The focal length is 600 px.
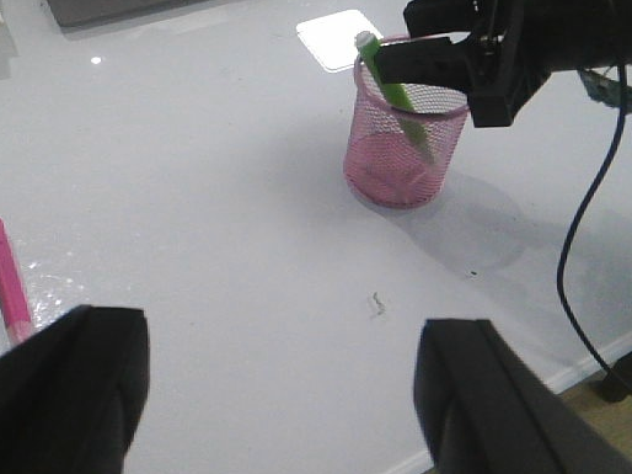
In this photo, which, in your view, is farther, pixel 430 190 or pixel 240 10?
pixel 240 10

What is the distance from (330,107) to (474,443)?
469mm

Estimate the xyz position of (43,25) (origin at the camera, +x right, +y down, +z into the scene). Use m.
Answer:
(-0.263, -0.204, 0.569)

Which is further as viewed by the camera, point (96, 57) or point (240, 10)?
point (240, 10)

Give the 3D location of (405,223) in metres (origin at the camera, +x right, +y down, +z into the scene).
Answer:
(0.068, -0.010, 0.461)

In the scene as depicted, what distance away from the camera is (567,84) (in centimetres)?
57.6

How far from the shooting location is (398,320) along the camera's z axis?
41.2 cm

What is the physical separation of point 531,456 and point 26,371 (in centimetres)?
6.9

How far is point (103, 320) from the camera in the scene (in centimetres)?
10.5

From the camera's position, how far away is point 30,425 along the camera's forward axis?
0.263 ft

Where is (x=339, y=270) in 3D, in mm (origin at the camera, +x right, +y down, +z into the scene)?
(17, 24, 431)

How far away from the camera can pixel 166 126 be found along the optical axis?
1.650ft

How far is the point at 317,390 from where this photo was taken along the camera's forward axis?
0.378 m

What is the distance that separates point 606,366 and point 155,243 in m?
0.314

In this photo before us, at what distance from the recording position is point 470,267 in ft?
1.452

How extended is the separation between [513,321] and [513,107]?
15.4 cm

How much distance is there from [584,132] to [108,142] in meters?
0.407

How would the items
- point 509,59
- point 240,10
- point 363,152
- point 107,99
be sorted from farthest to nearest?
point 240,10
point 107,99
point 363,152
point 509,59

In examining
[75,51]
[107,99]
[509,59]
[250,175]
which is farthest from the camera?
[75,51]

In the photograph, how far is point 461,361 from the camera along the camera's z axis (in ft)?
0.324

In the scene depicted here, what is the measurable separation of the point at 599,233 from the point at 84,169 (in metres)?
0.401

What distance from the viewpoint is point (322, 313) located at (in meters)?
0.410

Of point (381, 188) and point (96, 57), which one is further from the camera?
point (96, 57)
